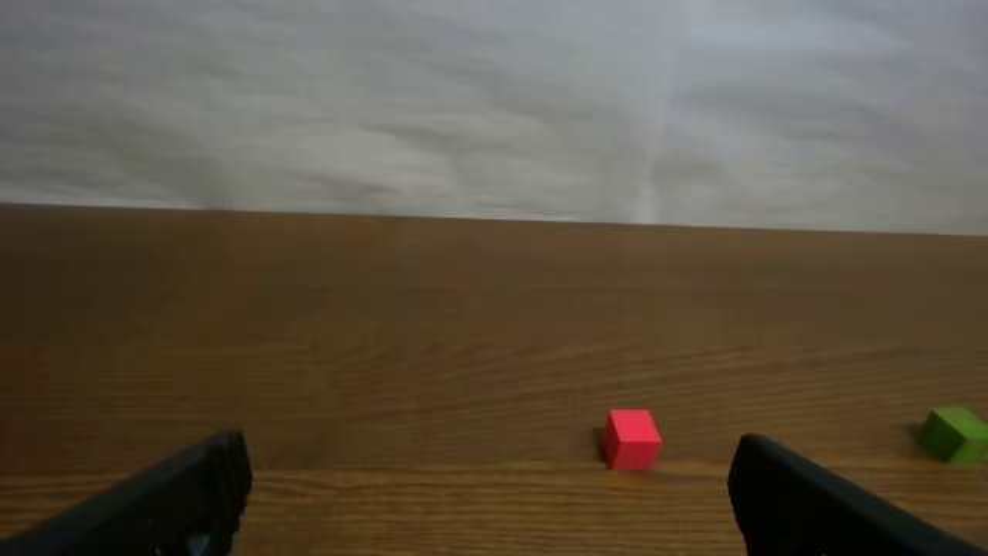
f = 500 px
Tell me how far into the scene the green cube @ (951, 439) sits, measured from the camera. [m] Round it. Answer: The camera is 0.33m from the green cube @ (951, 439).
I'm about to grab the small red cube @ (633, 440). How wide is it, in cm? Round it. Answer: I'd say 4cm.
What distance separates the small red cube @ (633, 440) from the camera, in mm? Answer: The camera is 306mm from the small red cube @ (633, 440).
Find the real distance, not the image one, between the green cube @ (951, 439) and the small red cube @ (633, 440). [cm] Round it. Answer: That's roughly 23cm.
